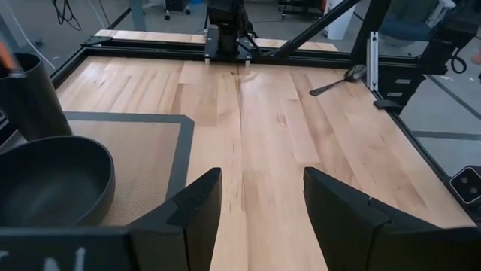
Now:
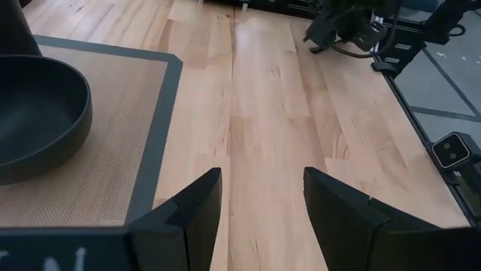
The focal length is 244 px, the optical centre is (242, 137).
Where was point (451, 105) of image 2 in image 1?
[468, 126]
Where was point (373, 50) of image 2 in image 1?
[373, 88]
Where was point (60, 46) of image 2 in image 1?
[86, 119]
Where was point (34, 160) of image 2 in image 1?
hidden
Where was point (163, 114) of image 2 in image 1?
[179, 175]
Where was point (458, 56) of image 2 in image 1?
[465, 78]
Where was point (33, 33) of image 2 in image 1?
[63, 110]
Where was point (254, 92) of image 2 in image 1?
[263, 144]
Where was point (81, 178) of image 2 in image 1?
hidden
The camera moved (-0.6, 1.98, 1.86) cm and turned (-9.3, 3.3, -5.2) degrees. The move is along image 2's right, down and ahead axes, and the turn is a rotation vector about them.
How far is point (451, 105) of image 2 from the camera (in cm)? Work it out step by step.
Same point in image 1: (468, 126)
Lens distortion: small
Corrected for the turn = (468, 126) rotated by (9.3, -3.3, 5.2) degrees = (448, 107)
Parallax in x = 448 - 451 = -3 px, too small to triangulate
Estimated depth: about 211.3 cm
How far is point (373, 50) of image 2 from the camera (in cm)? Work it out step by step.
Same point in image 1: (373, 88)
Lens distortion: small
Corrected for the turn = (373, 88) rotated by (9.3, -3.3, 5.2) degrees = (366, 59)
Parallax in y = 59 - 50 = 9 px, too small to triangulate
Estimated depth: about 58.9 cm
